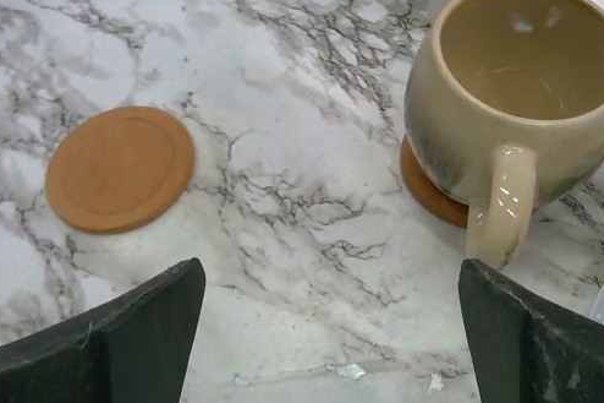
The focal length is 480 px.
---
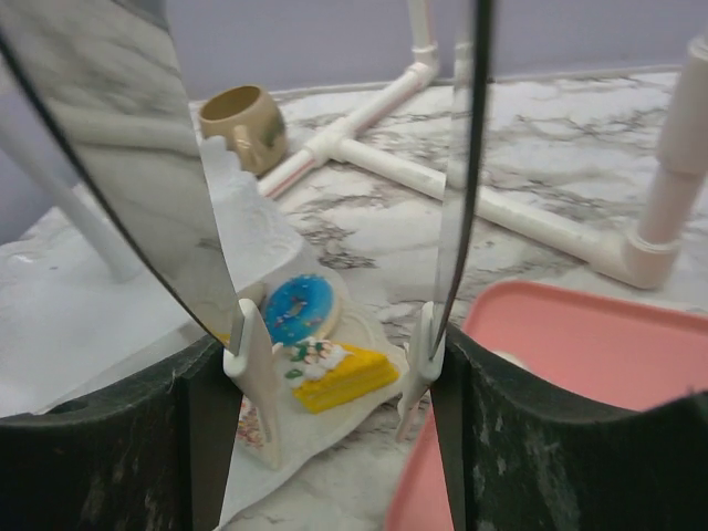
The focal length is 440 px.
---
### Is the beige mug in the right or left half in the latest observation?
left

